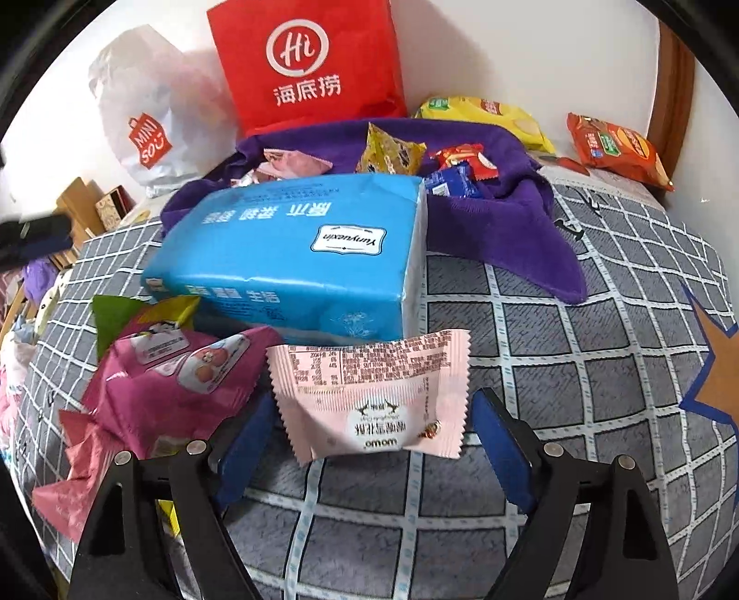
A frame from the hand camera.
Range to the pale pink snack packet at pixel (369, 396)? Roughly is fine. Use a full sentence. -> Judging by eye, the pale pink snack packet at pixel (369, 396) is 10 cm from the camera.
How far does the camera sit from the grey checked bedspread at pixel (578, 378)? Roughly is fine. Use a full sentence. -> From the lens, the grey checked bedspread at pixel (578, 378) is about 11 cm away.
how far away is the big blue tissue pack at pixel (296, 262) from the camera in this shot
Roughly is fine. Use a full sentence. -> The big blue tissue pack at pixel (296, 262) is at a depth of 10 cm.
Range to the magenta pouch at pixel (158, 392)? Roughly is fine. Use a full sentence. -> Seen from the camera, the magenta pouch at pixel (158, 392) lies at a depth of 8 cm.
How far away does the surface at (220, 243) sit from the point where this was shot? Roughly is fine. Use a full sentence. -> The surface at (220, 243) appears at a camera distance of 12 cm.
